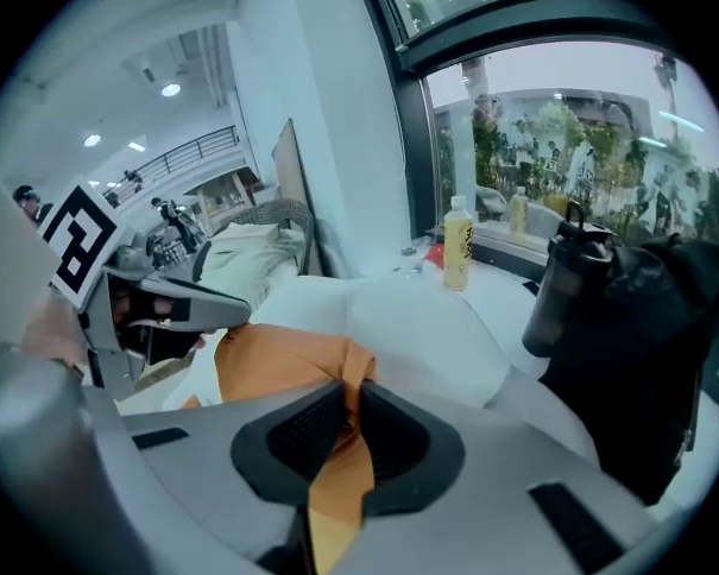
Along the viewing direction, how far away is the surface at (x=452, y=271)?
A) 40 cm
B) 10 cm
C) 20 cm
Answer: A) 40 cm
Along the viewing direction, how far away is the surface at (x=348, y=386)?
A) 10 cm
B) 5 cm
C) 3 cm
D) 7 cm
Answer: A) 10 cm
Along the viewing direction, how far away is the surface at (x=196, y=301)?
A) 22 cm
B) 11 cm
Answer: B) 11 cm
Along the viewing direction, how far away is the surface at (x=330, y=387)?
A) 20 cm
B) 9 cm
C) 5 cm
D) 2 cm
Answer: B) 9 cm
Along the viewing direction, how far away is the surface at (x=220, y=283)?
A) 43 cm
B) 176 cm
C) 356 cm
D) 87 cm
Answer: A) 43 cm
Along the viewing direction, how far away is the surface at (x=243, y=329)?
A) 15 cm
B) 10 cm
C) 7 cm
Answer: A) 15 cm
How distant is the surface at (x=206, y=360) from the surface at (x=243, y=329)?
A) 33 cm
B) 22 cm
Answer: A) 33 cm
